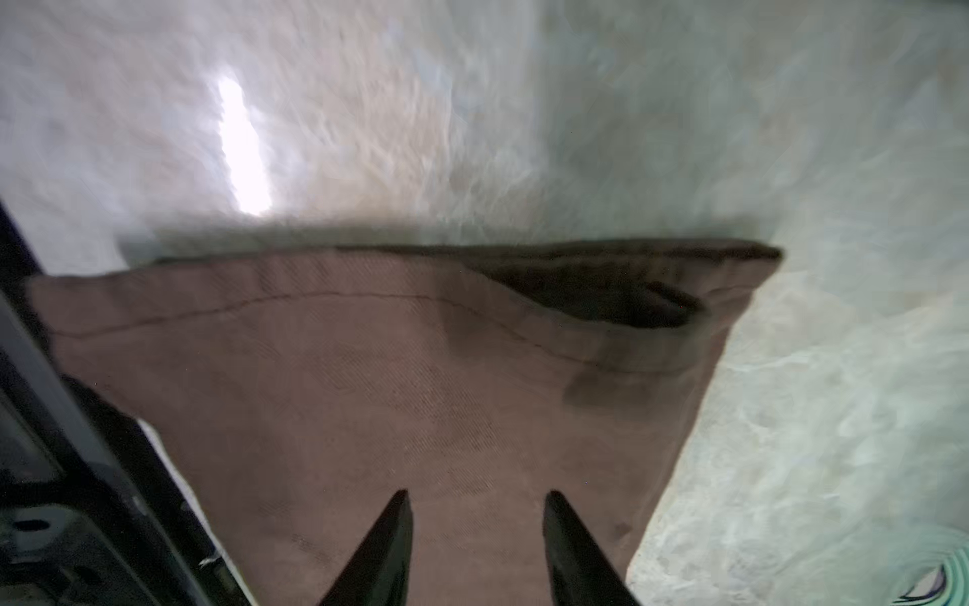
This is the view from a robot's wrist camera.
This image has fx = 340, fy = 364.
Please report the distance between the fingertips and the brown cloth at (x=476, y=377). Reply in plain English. roughly 4.6 cm
